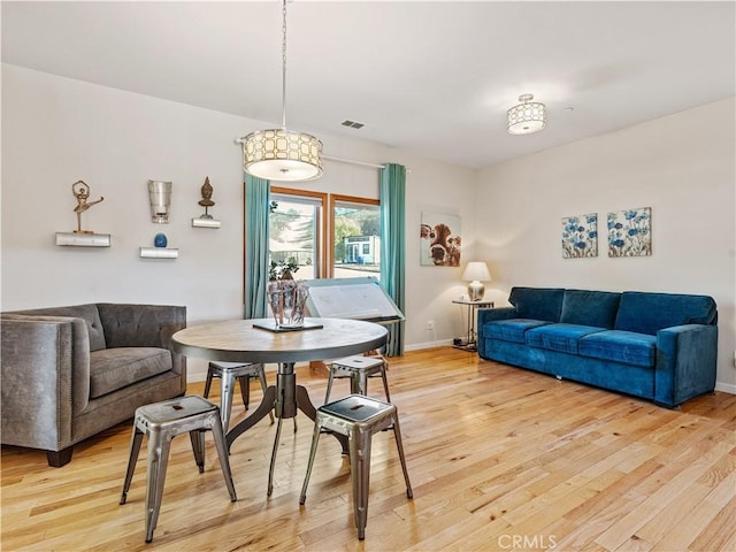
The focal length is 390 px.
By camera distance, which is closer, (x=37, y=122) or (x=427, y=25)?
(x=427, y=25)

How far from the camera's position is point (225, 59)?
293 centimetres

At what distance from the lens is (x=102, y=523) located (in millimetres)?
1682

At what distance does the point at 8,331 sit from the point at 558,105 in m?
4.51

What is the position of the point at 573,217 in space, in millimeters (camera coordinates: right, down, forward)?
(2495, -706, 4766)

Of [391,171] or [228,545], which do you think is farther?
[391,171]

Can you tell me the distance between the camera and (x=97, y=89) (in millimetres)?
3389

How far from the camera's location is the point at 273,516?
1.74m

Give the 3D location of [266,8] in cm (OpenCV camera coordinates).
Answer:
(-61, -160, 235)

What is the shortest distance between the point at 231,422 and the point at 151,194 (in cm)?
221

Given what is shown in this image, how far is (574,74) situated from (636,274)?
2280mm

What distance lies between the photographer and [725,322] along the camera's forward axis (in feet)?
11.7

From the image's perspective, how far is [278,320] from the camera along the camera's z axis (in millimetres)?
2260

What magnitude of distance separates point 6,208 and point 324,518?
10.9 ft

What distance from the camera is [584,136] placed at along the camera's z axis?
4.55 metres

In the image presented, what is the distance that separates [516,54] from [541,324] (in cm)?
274

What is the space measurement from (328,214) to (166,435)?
3383 millimetres

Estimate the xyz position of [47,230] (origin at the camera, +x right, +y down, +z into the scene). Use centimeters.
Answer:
(-261, -37, 320)

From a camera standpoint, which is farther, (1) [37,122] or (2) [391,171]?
(2) [391,171]

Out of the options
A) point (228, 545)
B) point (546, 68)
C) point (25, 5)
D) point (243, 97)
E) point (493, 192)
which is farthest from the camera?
point (493, 192)

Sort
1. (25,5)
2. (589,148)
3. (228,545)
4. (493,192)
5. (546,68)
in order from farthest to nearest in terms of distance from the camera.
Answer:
(493,192)
(589,148)
(546,68)
(25,5)
(228,545)

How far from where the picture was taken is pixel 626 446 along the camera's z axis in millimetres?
2445

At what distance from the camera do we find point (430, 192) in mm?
5551
